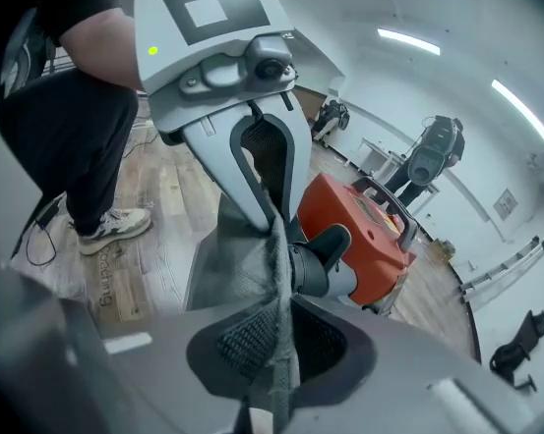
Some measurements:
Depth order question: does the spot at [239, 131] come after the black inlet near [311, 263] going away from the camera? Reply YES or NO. NO
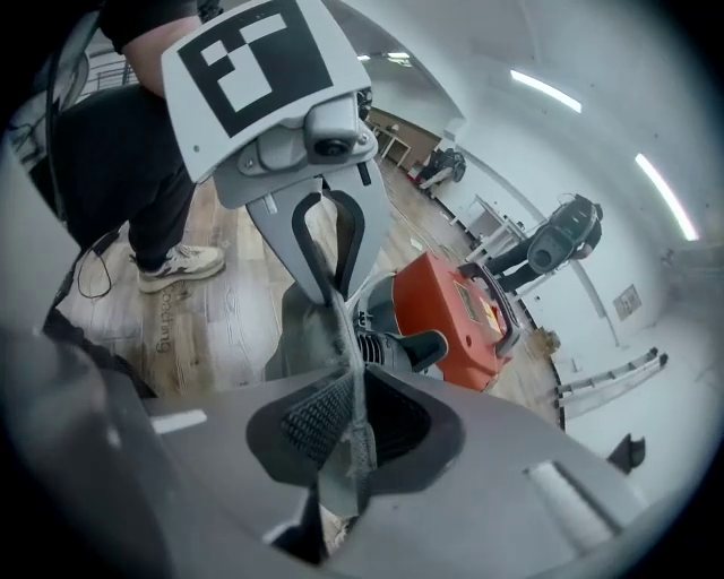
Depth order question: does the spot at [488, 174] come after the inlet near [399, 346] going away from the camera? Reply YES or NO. YES
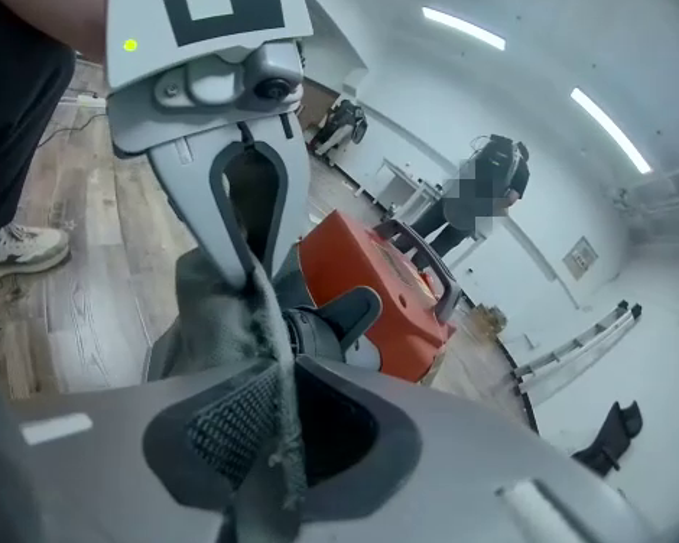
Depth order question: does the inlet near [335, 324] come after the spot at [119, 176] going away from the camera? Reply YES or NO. NO
